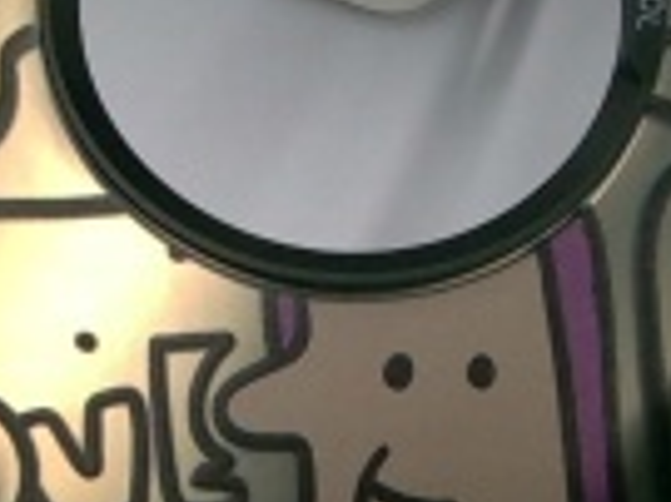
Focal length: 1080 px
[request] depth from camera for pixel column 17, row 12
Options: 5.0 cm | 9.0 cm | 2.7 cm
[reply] 9.0 cm
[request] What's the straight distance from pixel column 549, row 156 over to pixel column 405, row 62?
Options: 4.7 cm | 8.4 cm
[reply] 4.7 cm
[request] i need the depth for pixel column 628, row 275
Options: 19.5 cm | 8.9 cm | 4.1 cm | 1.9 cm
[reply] 8.9 cm
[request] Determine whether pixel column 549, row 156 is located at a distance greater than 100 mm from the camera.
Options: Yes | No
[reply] Yes
